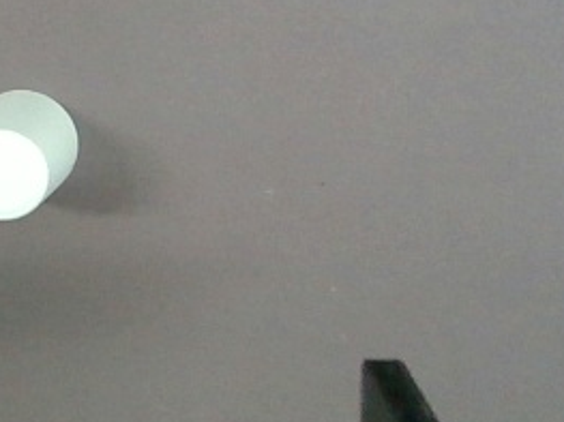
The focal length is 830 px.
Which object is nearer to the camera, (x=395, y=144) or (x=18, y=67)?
(x=18, y=67)

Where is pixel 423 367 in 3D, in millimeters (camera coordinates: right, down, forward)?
(100, 112, 648)

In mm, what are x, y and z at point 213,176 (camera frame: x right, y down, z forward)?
(-49, -25, 584)

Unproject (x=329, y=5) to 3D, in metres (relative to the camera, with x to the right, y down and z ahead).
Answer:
(0.032, -0.139, 0.558)

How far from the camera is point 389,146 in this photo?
59.4cm

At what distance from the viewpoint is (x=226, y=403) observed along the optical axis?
638mm

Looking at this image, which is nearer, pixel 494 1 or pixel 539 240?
pixel 494 1

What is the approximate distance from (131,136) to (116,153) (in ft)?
0.053

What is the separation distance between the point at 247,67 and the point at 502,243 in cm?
22.2

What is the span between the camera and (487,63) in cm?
58.5

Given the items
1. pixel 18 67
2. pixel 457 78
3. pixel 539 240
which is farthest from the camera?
pixel 539 240

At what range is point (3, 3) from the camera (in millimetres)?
528

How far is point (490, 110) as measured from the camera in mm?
595

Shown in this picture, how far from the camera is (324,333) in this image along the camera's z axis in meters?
0.630

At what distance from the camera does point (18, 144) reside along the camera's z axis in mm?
469

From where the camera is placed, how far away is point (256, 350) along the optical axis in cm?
62.7

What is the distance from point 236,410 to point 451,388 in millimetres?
158

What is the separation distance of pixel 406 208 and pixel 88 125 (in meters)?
0.231

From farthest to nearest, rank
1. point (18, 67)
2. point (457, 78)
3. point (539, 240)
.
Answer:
point (539, 240)
point (457, 78)
point (18, 67)

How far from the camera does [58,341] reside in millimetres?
606

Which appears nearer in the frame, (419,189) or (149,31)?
(149,31)

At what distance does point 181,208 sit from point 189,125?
60mm

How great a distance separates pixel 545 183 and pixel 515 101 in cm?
6.3
